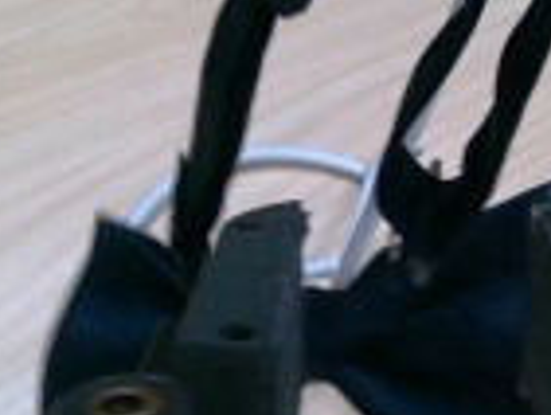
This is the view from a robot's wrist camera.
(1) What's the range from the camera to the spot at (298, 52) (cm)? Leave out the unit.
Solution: 35
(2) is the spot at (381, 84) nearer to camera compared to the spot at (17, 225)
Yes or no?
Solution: No.
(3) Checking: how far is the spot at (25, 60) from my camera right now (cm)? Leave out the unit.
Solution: 32
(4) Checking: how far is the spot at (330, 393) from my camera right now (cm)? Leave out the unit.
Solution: 25
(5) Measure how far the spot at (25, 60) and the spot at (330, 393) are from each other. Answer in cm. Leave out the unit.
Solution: 16
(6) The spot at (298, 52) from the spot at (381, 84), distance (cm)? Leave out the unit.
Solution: 4
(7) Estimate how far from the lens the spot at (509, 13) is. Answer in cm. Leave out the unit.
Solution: 40
